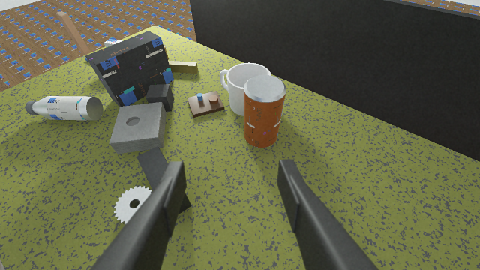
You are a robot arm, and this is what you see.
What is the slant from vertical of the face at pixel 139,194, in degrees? 90°
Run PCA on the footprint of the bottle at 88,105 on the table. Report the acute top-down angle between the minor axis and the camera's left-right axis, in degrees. 87°
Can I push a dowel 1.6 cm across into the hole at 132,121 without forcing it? Yes
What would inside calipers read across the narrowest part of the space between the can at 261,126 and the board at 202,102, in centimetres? 7.4 cm
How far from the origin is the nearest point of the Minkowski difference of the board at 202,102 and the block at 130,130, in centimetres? 5.3 cm
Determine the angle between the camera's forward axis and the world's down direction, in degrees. 40°
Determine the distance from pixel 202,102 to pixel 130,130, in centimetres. 15.8 cm
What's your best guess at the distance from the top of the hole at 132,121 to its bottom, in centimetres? 0.7 cm
